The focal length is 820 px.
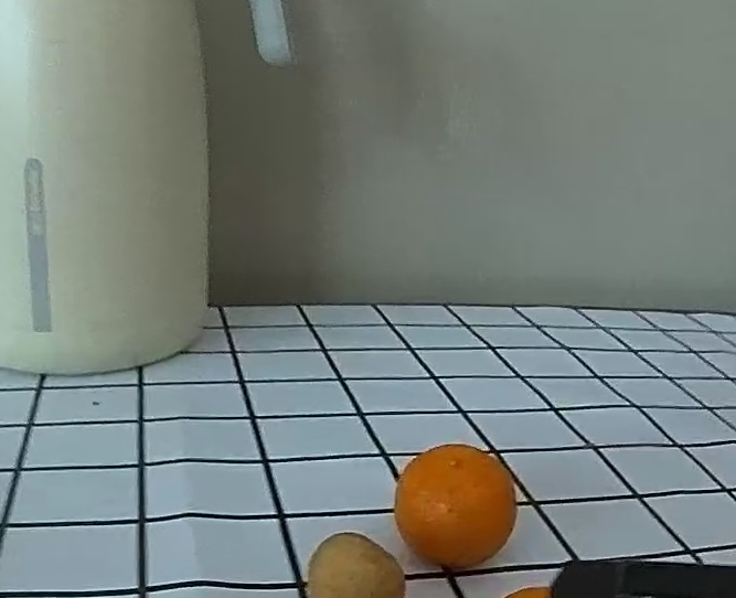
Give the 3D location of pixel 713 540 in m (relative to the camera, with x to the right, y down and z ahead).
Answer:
(0.132, 0.082, 0.281)

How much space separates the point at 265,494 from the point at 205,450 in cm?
4.1

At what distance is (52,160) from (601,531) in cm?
27.2

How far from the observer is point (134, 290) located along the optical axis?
376mm

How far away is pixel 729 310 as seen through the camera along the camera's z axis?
2.060 ft

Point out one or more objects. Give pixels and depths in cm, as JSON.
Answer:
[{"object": "cream thermos jug", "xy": [76, 153], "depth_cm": 34.8}, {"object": "small tan fruit", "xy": [354, 584], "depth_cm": 20.7}]

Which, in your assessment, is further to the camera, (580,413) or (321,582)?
(580,413)

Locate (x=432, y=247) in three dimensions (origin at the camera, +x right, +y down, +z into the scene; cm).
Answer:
(4.3, -3.5, 55.2)

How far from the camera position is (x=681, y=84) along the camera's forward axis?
1.869ft

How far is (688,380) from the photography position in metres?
0.447

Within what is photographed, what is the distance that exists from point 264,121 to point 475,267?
17.1 cm

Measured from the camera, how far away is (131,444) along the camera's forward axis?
0.314m

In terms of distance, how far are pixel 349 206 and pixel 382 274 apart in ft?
0.165

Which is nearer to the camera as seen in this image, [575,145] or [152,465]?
[152,465]

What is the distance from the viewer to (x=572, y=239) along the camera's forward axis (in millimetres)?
576

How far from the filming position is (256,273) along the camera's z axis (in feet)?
1.724

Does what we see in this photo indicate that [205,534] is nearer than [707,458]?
Yes

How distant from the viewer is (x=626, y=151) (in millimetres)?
572
